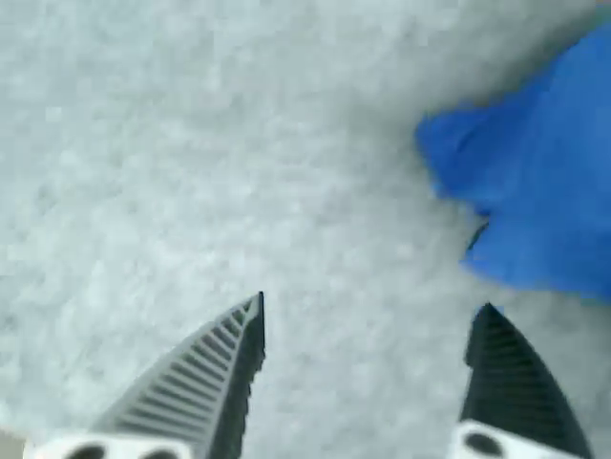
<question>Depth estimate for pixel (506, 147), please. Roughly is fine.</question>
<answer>around 19 centimeters</answer>
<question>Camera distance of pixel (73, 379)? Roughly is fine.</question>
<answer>around 25 centimeters</answer>
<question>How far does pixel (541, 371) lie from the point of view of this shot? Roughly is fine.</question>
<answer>around 9 centimeters</answer>
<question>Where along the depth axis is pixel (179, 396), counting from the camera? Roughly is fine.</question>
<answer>around 9 centimeters</answer>
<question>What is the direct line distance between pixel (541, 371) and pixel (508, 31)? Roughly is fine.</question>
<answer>around 16 centimeters</answer>
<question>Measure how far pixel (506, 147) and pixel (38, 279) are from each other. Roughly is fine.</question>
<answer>around 25 centimeters</answer>
